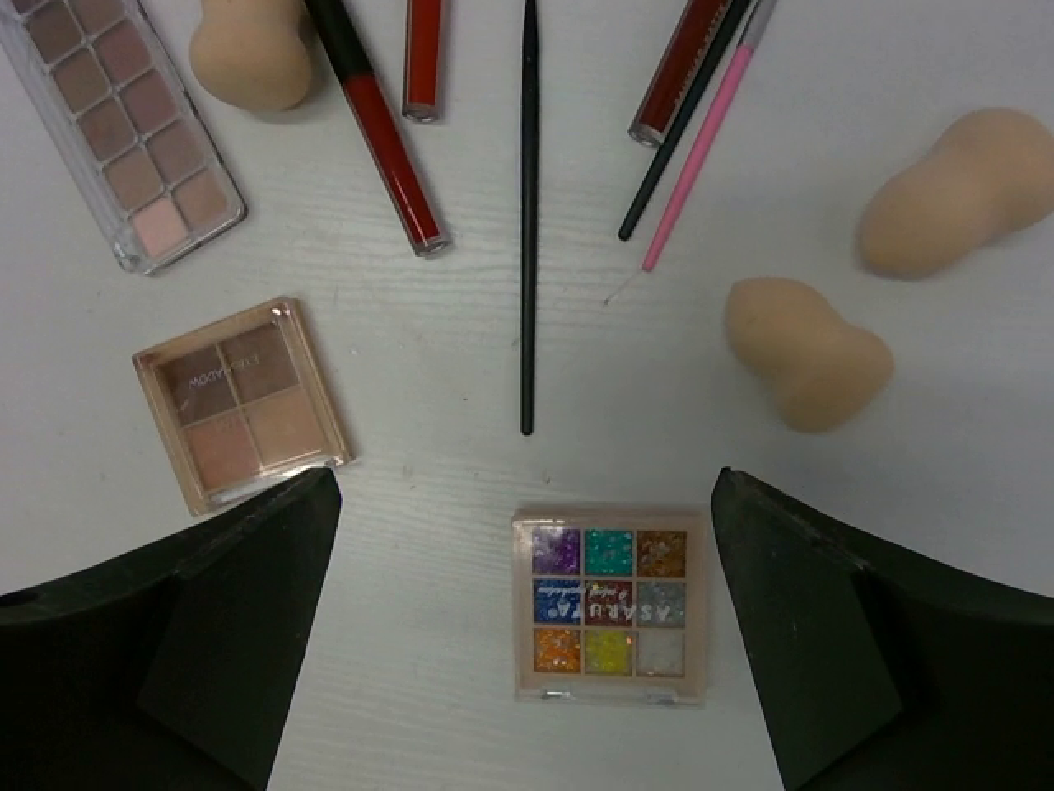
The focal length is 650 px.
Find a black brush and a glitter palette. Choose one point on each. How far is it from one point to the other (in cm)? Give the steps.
Black brush: at (529, 215), depth: about 23.0 cm
Glitter palette: at (615, 602), depth: about 23.8 cm
Gap in the image plane: about 14.3 cm
Depth gap = 23.8 - 23.0 = 0.8 cm
Straight-line distance = sqrt(gap in the image plane^2 + depth gap^2) = sqrt(14.3^2 + 0.8^2) = 14.3 cm
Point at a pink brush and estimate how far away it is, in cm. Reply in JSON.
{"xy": [700, 157], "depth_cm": 22.3}
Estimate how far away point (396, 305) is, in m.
0.241
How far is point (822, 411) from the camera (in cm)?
20.2
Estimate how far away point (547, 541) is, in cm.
24.0
